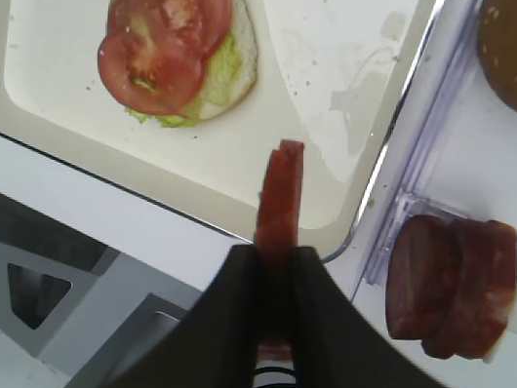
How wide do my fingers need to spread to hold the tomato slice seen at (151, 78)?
3.8 centimetres.
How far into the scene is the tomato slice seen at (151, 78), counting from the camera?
24.9 centimetres.
